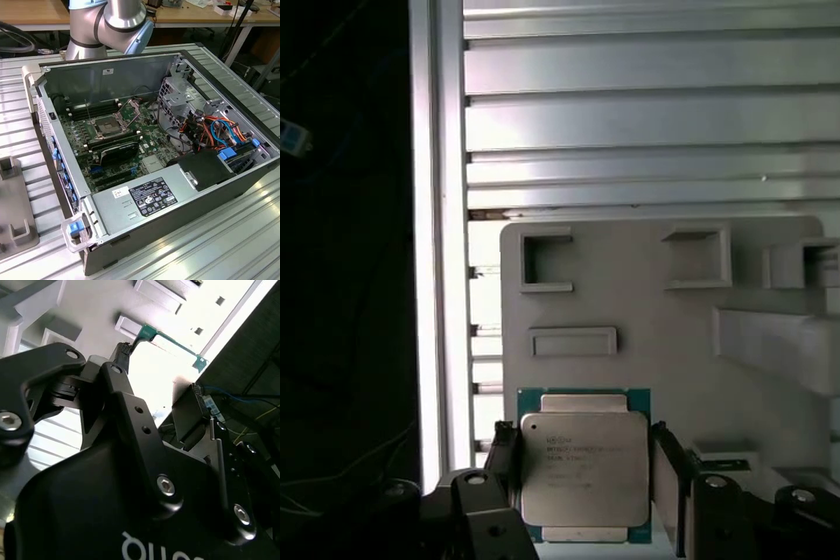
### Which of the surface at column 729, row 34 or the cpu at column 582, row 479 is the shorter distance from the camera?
cpu at column 582, row 479

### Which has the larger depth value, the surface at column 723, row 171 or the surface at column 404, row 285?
surface at column 404, row 285

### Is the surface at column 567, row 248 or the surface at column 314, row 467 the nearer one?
surface at column 567, row 248

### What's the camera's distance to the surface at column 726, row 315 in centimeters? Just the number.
29.0

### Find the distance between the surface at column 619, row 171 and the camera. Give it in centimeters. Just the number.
31.9

